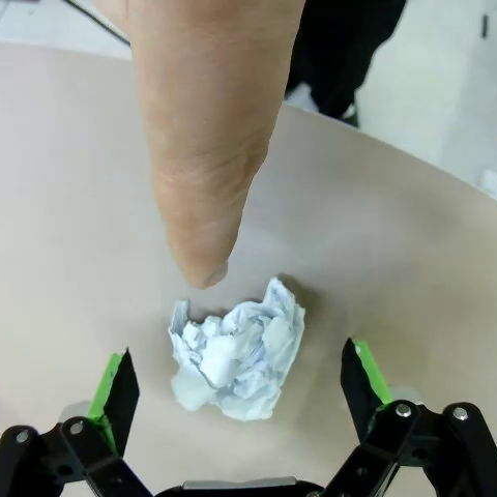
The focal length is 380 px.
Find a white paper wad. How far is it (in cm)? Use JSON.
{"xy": [236, 349], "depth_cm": 13.9}
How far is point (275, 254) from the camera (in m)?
0.153
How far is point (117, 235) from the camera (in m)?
0.171
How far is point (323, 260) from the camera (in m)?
0.148
